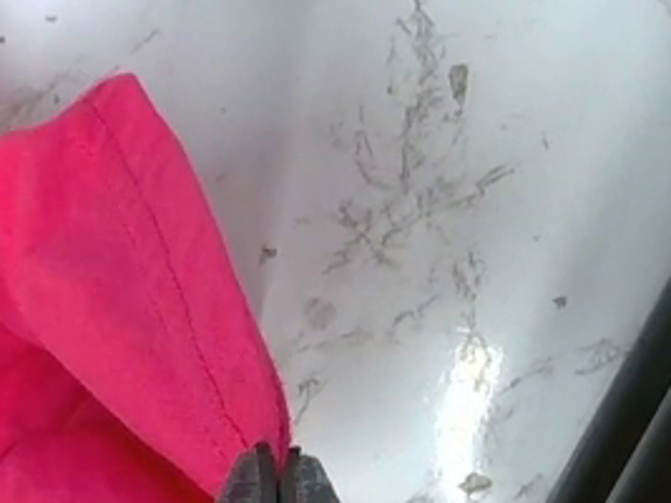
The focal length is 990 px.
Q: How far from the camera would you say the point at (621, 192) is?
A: 0.395 m
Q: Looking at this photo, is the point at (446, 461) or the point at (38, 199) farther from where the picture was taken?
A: The point at (446, 461)
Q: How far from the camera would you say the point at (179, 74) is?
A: 0.400 m
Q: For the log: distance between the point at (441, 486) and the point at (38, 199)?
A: 0.227 m
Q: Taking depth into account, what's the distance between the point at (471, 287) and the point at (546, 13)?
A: 0.110 m
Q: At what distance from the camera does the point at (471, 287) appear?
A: 0.399 m
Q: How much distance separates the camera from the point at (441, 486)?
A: 0.404 m
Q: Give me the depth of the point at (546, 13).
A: 0.393 m
